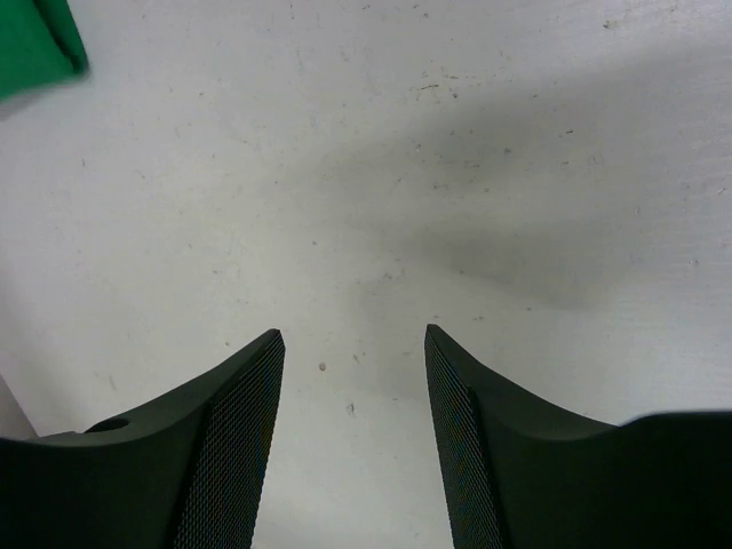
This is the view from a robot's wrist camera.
<question>Say the depth of the spot at 152,227. Answer in a sentence.</question>
<answer>The spot at 152,227 has a depth from the camera of 10.1 inches.</answer>
<question>Is the table at pixel 459,172 in excess of 13 inches from the lens? Yes or no?</question>
<answer>No</answer>
<question>Estimate the distance between the camera and the spot at 181,137. Answer in a sentence.</question>
<answer>Relative to the camera, the spot at 181,137 sits at a depth of 8.4 inches.</answer>
<question>Estimate the distance between the camera and the spot at 161,246. Answer in a sentence.</question>
<answer>The image puts the spot at 161,246 at a depth of 10.2 inches.</answer>
<question>what depth is the spot at 173,312 at
Answer in a sentence.</question>
<answer>The distance between the lens and the spot at 173,312 is 11.2 inches.</answer>
